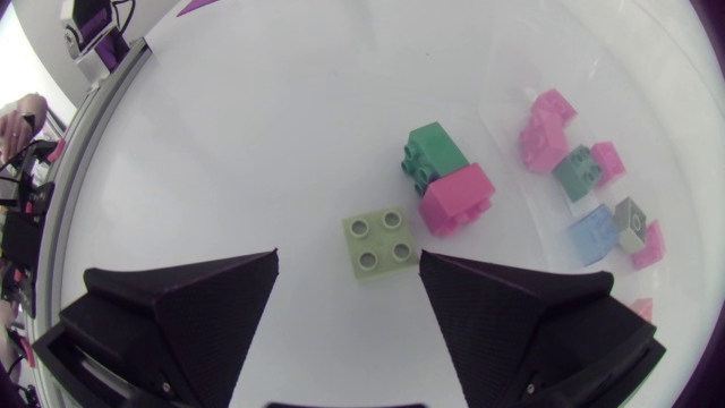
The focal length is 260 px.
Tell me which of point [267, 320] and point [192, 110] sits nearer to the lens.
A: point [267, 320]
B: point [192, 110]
A
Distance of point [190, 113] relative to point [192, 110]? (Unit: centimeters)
0.5 cm.
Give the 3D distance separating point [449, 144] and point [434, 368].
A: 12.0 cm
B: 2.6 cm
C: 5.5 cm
A
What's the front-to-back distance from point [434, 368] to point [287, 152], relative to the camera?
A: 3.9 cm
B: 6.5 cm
B
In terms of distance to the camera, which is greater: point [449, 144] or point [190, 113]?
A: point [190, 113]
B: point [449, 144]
A
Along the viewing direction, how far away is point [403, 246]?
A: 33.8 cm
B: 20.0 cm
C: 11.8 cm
C
